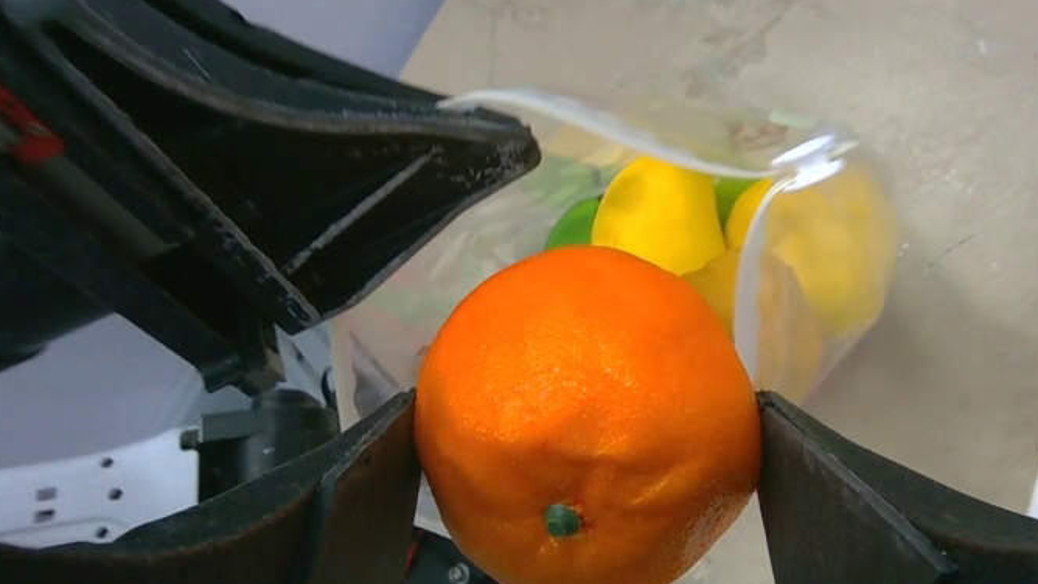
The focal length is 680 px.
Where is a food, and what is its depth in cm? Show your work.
Location: (656, 219)
Edges: (605, 194), (721, 234)
Size in the image = √((721 − 605)² + (234 − 194)²) = 123 px
Physical size ≈ 5.2 cm
Distance = focal length × physical size / size in the image = 680 × 5.2 / 123 = 28.7 cm
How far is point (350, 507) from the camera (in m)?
0.10
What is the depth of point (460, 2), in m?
0.59
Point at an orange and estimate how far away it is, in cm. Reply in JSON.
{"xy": [588, 412], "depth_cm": 11.4}
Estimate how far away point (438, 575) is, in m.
0.43
